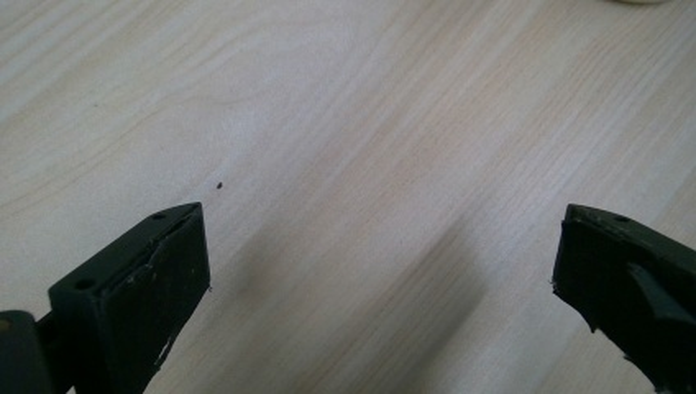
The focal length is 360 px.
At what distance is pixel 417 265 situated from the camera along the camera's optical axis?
4.75 inches

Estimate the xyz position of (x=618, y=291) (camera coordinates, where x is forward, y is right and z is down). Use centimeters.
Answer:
(7.2, 5.5, 1.9)

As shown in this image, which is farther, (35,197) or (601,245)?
(35,197)

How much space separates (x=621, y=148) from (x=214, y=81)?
6.02 inches

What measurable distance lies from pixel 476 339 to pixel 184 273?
0.305 ft

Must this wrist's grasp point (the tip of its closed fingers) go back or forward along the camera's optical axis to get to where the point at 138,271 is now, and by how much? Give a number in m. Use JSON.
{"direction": "back", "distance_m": 0.050}

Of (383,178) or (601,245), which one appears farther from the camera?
(383,178)

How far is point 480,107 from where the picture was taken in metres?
0.13

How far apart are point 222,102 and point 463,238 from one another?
0.10 metres

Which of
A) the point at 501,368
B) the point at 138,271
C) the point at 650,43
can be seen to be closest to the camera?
the point at 138,271

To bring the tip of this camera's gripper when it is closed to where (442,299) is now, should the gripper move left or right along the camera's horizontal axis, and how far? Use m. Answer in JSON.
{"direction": "right", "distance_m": 0.022}

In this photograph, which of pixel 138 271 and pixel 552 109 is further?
pixel 552 109

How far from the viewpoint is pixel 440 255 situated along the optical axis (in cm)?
12.2

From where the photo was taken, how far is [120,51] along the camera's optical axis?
12.8cm

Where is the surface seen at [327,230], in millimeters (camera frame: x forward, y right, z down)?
(121, -7, 11)

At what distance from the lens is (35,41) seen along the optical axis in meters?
0.13

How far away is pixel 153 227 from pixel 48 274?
6.8 cm

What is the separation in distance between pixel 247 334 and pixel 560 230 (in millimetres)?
113

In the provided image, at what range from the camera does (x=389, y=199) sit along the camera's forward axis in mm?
124

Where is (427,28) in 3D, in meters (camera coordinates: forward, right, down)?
(0.137, 0.031, -0.065)

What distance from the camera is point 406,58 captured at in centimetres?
13.4

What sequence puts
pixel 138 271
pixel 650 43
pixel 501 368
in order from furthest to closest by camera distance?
pixel 650 43 → pixel 501 368 → pixel 138 271

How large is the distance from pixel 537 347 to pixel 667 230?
2.58 inches

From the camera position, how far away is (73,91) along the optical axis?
0.12 metres

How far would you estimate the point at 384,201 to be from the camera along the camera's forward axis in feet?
0.41

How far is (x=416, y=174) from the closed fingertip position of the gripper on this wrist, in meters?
0.03

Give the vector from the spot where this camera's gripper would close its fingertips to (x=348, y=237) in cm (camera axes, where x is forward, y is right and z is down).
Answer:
(0.7, -0.9, 0.6)
